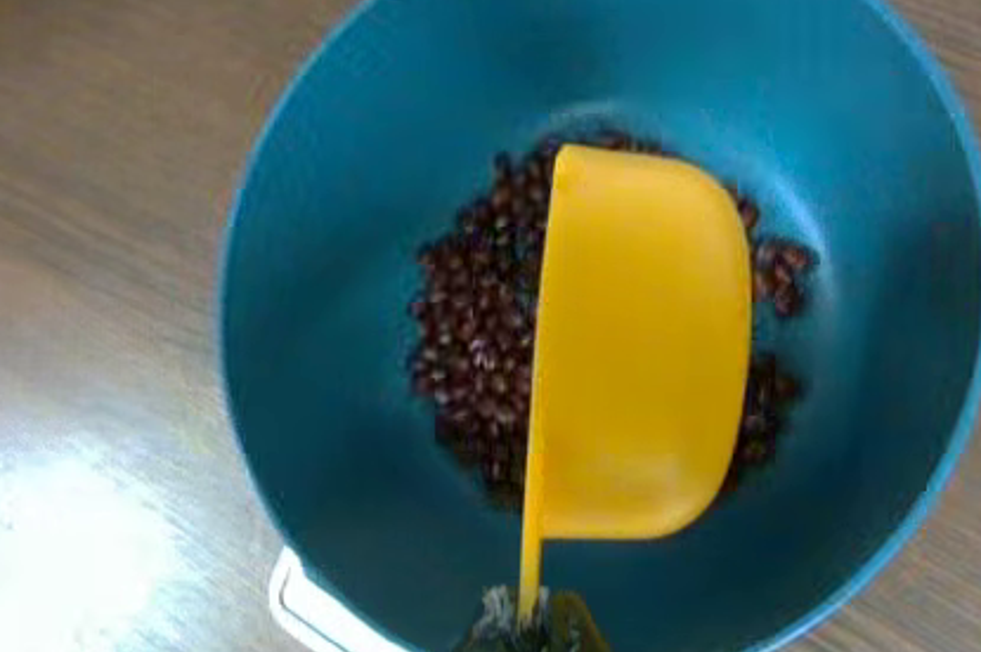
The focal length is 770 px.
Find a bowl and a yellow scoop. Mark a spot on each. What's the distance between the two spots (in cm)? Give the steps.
Bowl: at (686, 31), depth ≈ 19.0 cm
Yellow scoop: at (646, 298), depth ≈ 9.9 cm
Gap across the image ≈ 7.6 cm
Depth gap = 19.0 - 9.9 = 9.1 cm
Straight-line distance = √(gap across the image² + depth gap²) = √(7.6² + 9.1²) = 11.9 cm
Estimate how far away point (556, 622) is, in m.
0.081
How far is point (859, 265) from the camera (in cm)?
18.6
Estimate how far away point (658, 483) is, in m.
0.100
